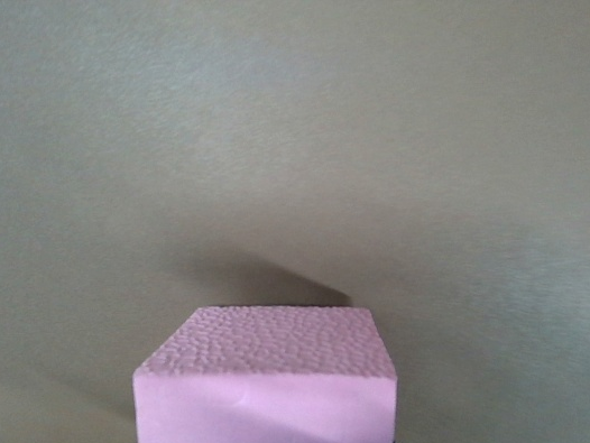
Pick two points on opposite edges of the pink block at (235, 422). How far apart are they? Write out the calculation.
Actual size ≈ 6.1 cm
Edges: (137, 422), (394, 422)
Size in pixels = 394 − 137 = 257 px
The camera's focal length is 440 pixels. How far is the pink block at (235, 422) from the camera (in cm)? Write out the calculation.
Depth = focal length × actual size ÷ size in pixels = 440 × 6.1 ÷ 257 = 10.4 cm
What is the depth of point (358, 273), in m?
0.17
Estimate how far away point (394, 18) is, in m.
0.15
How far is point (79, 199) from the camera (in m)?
0.16
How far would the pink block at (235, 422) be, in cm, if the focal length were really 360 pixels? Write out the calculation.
Depth = focal length × actual size ÷ size in pixels = 360 × 6.1 ÷ 257 = 8.5 cm
